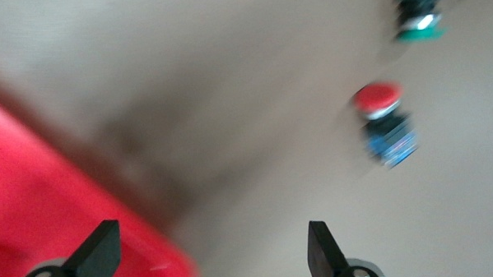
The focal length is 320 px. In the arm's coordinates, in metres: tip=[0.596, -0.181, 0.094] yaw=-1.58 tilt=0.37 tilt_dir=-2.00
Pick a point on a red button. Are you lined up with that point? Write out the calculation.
Red button: at (374, 97)
Spot straight below the gripper: (180, 157)
Error right in the image ~ 0.185 m
Error up in the image ~ 0.035 m
Image right, in the arm's axes = (cos(yaw), sin(yaw)) = (cos(-1.58), sin(-1.58)) = (-0.009, -1.000)
Image up, in the arm's axes = (-sin(yaw), cos(yaw)) = (1.000, -0.009)
Move = error right * image right + error up * image up = 0.185 * (-0.009, -1.000) + 0.035 * (1.000, -0.009) = (0.033, -0.185) m
Target = tip + move = (0.596, -0.181) + (0.033, -0.185) = (0.629, -0.366) m
Length of the move = sqrt(0.033**2 + (-0.185)**2) = 0.188 m
Lined up (within 0.02 m)? 0.188 >= 0.02, so no
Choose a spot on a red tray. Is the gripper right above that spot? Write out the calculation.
Red tray: at (36, 206)
Spot straight below the gripper: (180, 157)
Error right in the image ~ -0.105 m
Error up in the image ~ -0.020 m
Image right, in the arm's axes = (cos(yaw), sin(yaw)) = (cos(-1.58), sin(-1.58)) = (-0.009, -1.000)
Image up, in the arm's axes = (-sin(yaw), cos(yaw)) = (1.000, -0.009)
Move = error right * image right + error up * image up = -0.105 * (-0.009, -1.000) + (-0.020) * (1.000, -0.009) = (-0.019, 0.105) m
Target = tip + move = (0.596, -0.181) + (-0.019, 0.105) = (0.577, -0.076) m
Length of the move = sqrt((-0.019)**2 + 0.105**2) = 0.107 m
Lined up (within 0.02 m)? 0.107 >= 0.02, so no
